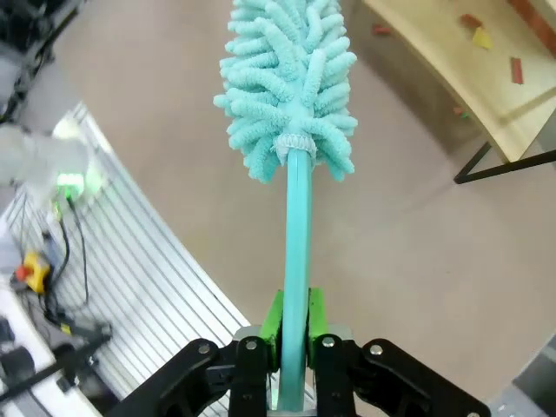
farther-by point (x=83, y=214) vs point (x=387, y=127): 0.272 m
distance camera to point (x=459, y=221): 0.415 m
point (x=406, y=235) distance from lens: 0.435 m
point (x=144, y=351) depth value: 0.692 m
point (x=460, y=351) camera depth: 0.415 m
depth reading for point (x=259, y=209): 0.485 m
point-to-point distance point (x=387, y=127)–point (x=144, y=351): 0.715 m
